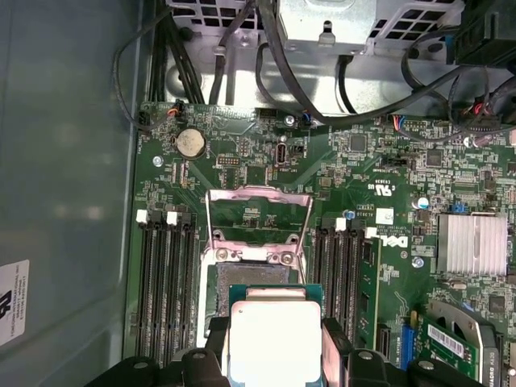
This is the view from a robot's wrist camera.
### How wide is the finned heat sink from the gripper's point of view?
Close to 1.8 in.

### When you look at this picture and think about how far things are from the camera, which would you say is nearer, the socket or the cpu?
Closer: the cpu

